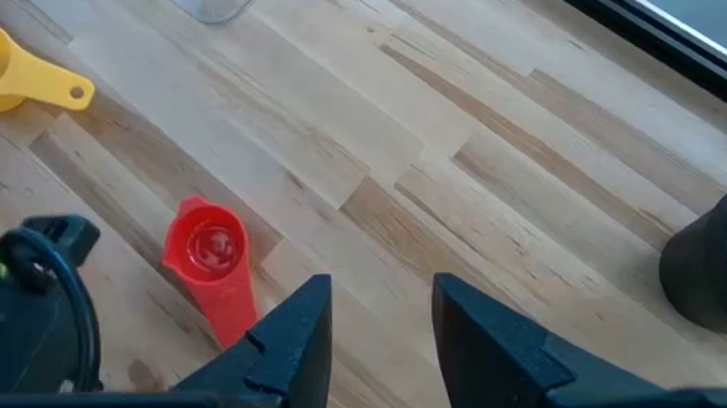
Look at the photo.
For the log: distance between the surface at (441,268) and the surface at (6,10), in cm? Format: JSON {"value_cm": 47.5}
For the log: distance between the surface at (160,296) and the surface at (448,281), in cm? Format: JSON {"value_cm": 33.0}
For the log: distance between the surface at (3,133) and the surface at (166,303), in cm? Format: JSON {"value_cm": 22.2}
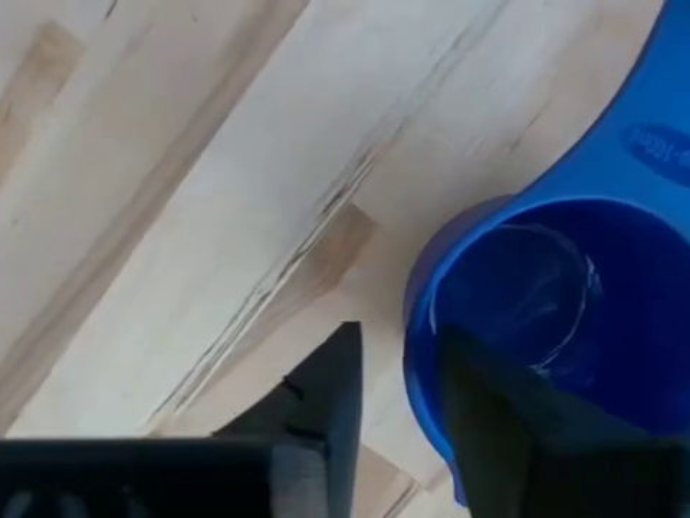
For the log: distance between the surface at (48,393) and the surface at (17,323), in cm? Format: JSON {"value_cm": 2.7}
For the log: distance between the surface at (141,89) and the surface at (33,187), in cm? Format: JSON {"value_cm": 4.7}
For the log: distance between the surface at (437,354) and the surface at (191,360), in cm? Format: JSON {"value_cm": 9.4}
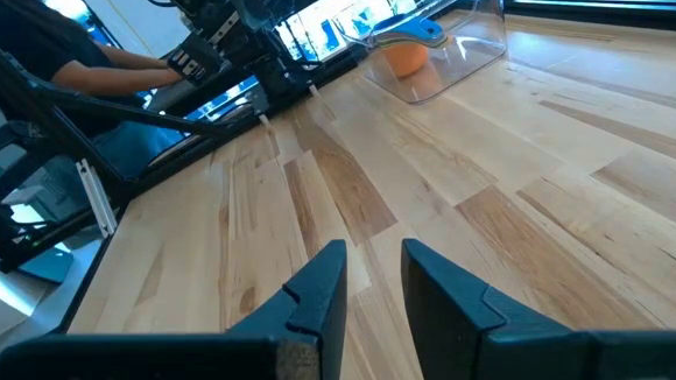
For the log: distance between the surface at (402,365) and the surface at (456,164), in cm? Format: JSON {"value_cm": 19.4}
For the log: distance between the surface at (645,180) and the surface at (202,201), in cm? Format: JSON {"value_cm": 52.3}
For the log: distance between the surface at (471,171) and the surface at (483,124), in cm? Format: JSON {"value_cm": 7.6}
